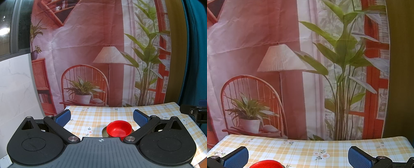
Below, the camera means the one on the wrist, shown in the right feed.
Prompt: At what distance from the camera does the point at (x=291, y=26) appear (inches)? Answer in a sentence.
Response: From the viewpoint of this photo, the point at (x=291, y=26) is 25.8 in away.

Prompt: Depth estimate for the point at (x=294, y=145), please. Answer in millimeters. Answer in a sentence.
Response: The distance between the lens and the point at (x=294, y=145) is 644 mm.

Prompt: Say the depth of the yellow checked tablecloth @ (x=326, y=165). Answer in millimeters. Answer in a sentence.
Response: Seen from the camera, the yellow checked tablecloth @ (x=326, y=165) lies at a depth of 504 mm.

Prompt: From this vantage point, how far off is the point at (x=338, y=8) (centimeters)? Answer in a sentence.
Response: Relative to the camera, the point at (x=338, y=8) sits at a depth of 60.2 cm.

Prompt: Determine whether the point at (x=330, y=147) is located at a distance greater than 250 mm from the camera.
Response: yes

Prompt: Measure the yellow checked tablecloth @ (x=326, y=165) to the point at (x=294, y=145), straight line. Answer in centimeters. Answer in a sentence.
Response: The straight-line distance between the yellow checked tablecloth @ (x=326, y=165) and the point at (x=294, y=145) is 19.5 cm.

